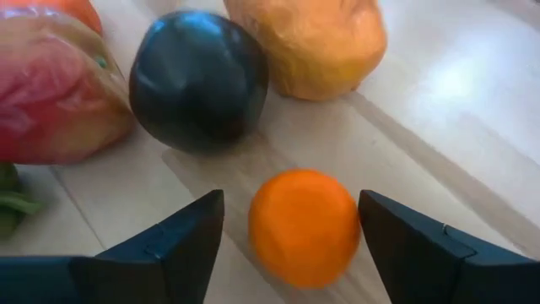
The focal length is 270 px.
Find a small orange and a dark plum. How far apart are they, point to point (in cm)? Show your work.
Small orange: pixel (304, 226), depth ~ 9.5 cm
Dark plum: pixel (198, 80), depth ~ 9.2 cm
Offset across the image ~ 6.2 cm
Depth offset = 9.5 - 9.2 = 0.3 cm
Straight-line distance = sqrt(offset across the image**2 + depth offset**2) = sqrt(6.2**2 + 0.3**2) = 6.2 cm
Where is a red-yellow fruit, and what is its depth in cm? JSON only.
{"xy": [55, 93], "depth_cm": 9.2}
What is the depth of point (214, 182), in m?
0.127
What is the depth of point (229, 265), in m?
0.115
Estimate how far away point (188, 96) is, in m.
0.092
